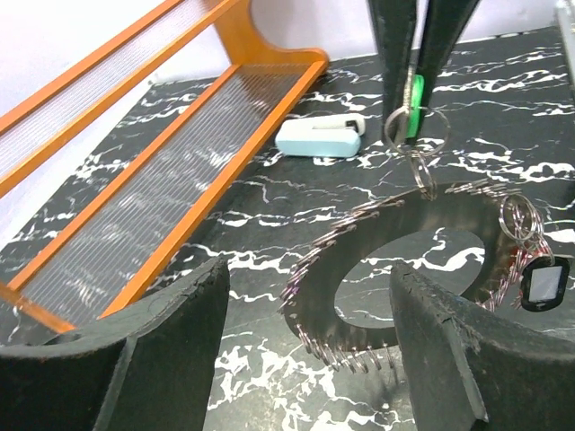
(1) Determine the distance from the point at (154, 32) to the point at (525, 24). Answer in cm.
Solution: ~50.3cm
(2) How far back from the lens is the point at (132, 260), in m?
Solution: ~0.451m
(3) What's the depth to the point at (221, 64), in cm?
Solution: ~71.5cm
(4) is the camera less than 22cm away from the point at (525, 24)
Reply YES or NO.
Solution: NO
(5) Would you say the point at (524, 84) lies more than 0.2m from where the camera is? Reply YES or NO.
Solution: YES
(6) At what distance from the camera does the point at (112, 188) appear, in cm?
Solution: ~53.8cm
